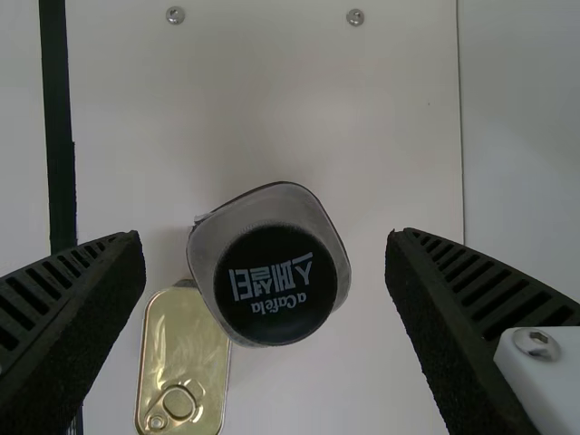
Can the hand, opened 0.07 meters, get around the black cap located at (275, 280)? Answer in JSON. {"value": true}
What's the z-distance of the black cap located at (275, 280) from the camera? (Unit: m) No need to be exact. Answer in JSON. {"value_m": 0.11}
